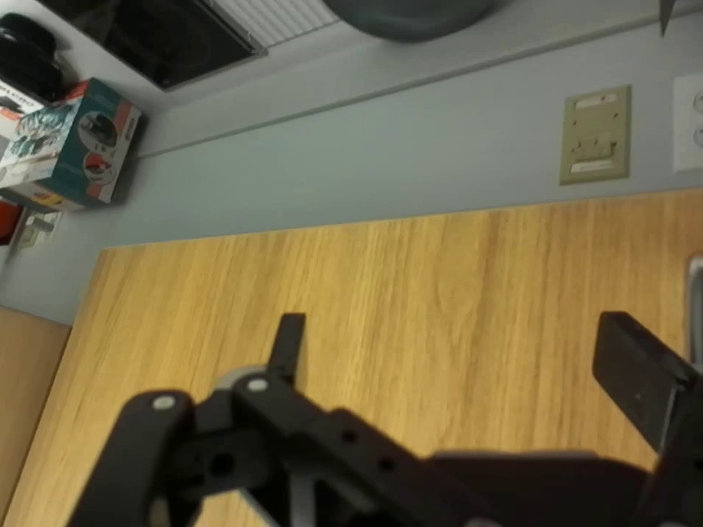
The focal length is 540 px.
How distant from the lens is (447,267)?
24.4 centimetres

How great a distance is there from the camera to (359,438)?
9.1cm

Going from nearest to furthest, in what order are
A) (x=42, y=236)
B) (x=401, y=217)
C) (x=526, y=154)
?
(x=526, y=154) < (x=401, y=217) < (x=42, y=236)

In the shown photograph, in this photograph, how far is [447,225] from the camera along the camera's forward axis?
0.252m

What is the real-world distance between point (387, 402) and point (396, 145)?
24.09 inches

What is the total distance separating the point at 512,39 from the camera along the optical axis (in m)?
0.733

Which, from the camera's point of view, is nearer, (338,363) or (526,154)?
(338,363)

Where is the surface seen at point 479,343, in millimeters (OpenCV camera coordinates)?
(53, 33, 223)

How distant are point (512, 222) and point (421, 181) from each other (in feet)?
1.730

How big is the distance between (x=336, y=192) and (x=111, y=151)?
60.7 centimetres

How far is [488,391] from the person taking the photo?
213 millimetres

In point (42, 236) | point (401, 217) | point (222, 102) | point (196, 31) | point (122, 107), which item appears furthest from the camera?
point (42, 236)

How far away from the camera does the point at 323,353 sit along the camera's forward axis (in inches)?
10.50

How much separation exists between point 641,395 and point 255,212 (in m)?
0.842

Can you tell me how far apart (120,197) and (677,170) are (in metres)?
1.087

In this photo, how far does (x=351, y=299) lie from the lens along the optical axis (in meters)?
0.269

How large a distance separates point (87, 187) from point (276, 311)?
98.3 centimetres

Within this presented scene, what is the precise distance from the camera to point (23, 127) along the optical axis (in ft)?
3.991

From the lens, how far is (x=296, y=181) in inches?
35.53

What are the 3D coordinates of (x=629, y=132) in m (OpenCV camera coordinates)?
(0.308, -0.145, 0.601)

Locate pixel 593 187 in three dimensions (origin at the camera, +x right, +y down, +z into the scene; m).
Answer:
(0.271, -0.086, 0.605)

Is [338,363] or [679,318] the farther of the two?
[338,363]

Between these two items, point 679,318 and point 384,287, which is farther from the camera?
point 384,287
